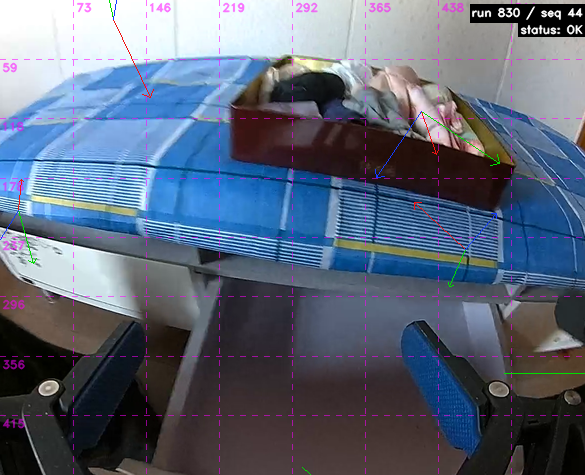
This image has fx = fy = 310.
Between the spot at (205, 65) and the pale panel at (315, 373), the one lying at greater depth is the spot at (205, 65).
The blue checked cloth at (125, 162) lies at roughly 31.2 centimeters from the camera.
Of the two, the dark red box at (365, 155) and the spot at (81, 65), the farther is the spot at (81, 65).
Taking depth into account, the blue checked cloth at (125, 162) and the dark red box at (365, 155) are 26.5 centimeters apart.
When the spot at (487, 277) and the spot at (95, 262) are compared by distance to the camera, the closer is the spot at (487, 277).
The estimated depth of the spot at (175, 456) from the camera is 29.8 centimeters.
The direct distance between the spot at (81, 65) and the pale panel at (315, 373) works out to 107.5 centimeters.
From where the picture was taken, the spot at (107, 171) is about 30.6 centimeters away.
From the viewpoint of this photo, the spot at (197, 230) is 30.1 centimeters away.
